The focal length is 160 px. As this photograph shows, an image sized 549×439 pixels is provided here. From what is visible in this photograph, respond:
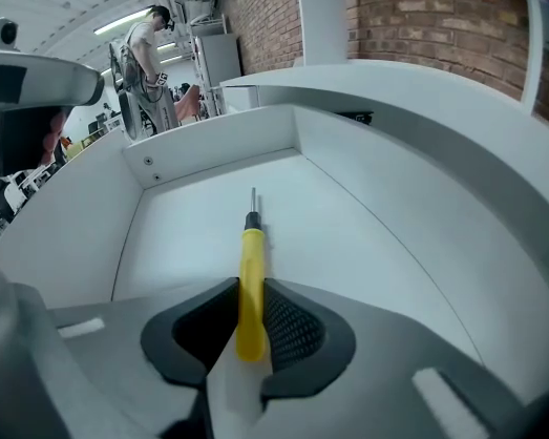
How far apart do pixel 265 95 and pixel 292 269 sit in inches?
10.41

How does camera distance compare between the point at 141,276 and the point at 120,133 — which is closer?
the point at 141,276

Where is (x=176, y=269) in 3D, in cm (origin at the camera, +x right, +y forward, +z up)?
(-9.4, 13.6, -5.1)

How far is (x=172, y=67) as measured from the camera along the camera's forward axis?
2.852 meters

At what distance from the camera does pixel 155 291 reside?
0.119 metres

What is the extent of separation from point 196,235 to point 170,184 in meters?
0.136

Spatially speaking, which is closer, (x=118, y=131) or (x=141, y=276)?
(x=141, y=276)

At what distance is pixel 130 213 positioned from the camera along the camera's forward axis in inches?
6.98

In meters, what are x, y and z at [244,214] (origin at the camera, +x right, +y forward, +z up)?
(-0.035, 0.180, 0.005)

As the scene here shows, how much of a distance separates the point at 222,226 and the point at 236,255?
42mm

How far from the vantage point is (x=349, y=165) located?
0.570 ft

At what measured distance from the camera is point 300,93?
230mm

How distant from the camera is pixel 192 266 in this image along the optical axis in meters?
0.139

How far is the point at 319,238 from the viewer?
0.155 meters

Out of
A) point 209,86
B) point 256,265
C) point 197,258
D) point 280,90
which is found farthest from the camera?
point 209,86

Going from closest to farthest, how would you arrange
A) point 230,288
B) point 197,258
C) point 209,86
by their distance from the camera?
point 230,288, point 197,258, point 209,86

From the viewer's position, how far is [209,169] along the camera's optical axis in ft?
0.815

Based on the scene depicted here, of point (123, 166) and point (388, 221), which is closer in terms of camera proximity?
point (388, 221)

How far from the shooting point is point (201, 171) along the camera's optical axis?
0.246 metres

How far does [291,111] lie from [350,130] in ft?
0.437

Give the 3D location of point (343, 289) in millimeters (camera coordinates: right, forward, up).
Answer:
(57, 122, -57)

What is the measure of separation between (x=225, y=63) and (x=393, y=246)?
2.865m

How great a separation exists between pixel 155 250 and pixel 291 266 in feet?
0.482
